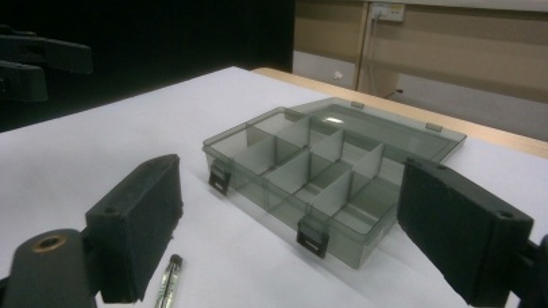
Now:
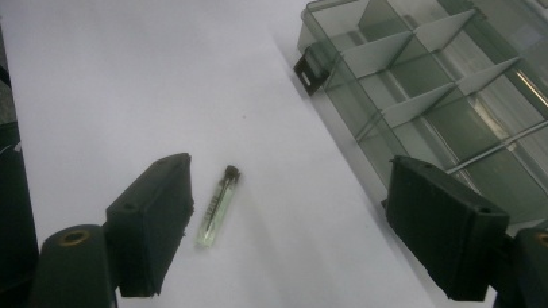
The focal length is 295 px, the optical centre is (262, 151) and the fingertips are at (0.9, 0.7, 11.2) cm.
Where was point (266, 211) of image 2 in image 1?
[210, 279]
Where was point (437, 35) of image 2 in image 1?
[297, 136]
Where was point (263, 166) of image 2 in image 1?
[201, 250]
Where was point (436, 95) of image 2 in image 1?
[303, 161]
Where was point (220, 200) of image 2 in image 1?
[169, 284]
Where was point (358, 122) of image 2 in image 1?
[263, 198]
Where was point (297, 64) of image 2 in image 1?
[209, 178]
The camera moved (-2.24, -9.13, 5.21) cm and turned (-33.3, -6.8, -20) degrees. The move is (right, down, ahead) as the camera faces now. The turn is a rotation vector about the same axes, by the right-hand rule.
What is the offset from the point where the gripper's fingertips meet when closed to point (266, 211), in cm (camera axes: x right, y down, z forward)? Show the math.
Same point in image 1: (210, 279)
Lens distortion: small
Corrected for the turn = (210, 279) rotated by (33.3, 6.8, 20) degrees = (239, 85)
Disparity in y = 85 - 211 = -126 px
Pixels from centre = 85 - 151 = -66 px
Depth = (focal length * move down - pixels from centre * move ahead) / disparity = (295 * (-9.13) - (-66) * 5.21) / (-126) = (-2693.35 - (-343.86)) / (-126) = -2349.49 / (-126) = 18.6 cm
Right of the camera = (x - centre x) * depth / focal length = (266 - 262) * 18.6 / 295 = 0.3 cm
Down from the camera = (y - centre y) * depth / focal length = (211 - 151) * 18.6 / 295 = 3.8 cm
Offset = (right, down, depth) - fingertips = (0.3, 3.8, 18.6) - (0.9, 0.7, 11.2) = (-0.6, 3.1, 7.4) cm
Between the fingers? no
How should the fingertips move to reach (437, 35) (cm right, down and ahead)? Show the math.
Same point in image 1: (297, 136)
Lens distortion: small
Corrected for the turn = (297, 136) rotated by (33.3, 6.8, 20) degrees = (384, -38)
Disparity in y = -38 - 35 = -73 px
Pixels from centre = -38 - 151 = -189 px
Depth = (focal length * move down - pixels from centre * move ahead) / disparity = (295 * (-9.13) - (-189) * 5.21) / (-73) = (-2693.35 - (-984.69)) / (-73) = -1708.66 / (-73) = 23.4 cm
Right of the camera ≈ 14.1 cm
Down from the camera ≈ -9.2 cm
Offset = (right, down, depth) - fingertips = (14.1, -9.2, 23.4) - (0.9, 0.7, 11.2) = (13.2, -9.9, 12.2) cm
Between the fingers? no
